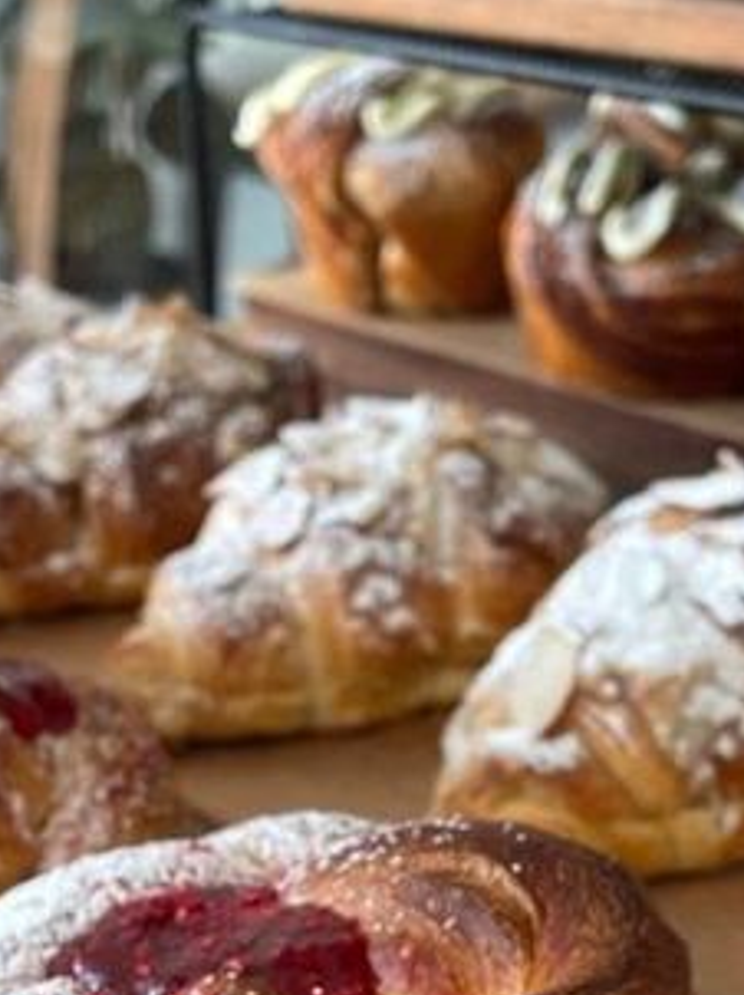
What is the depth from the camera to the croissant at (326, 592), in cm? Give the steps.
Edges: (464, 400), (180, 745)
Real size across the line of sight ~ 10.6 cm
Apparent size = sqrt((464 - 180)**2 + (745 - 400)**2) = 447 px
Focal length ~ 2810 px
Depth = focal length * real size / apparent size = 2810 * 10.6 / 447 = 66.6 cm
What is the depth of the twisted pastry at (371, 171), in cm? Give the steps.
Edges: (234, 140), (546, 140)
Real size across the line of sight ~ 8.9 cm
Apparent size = 546 - 234 = 312 px
Depth = focal length * real size / apparent size = 2810 * 8.9 / 312 = 80.2 cm
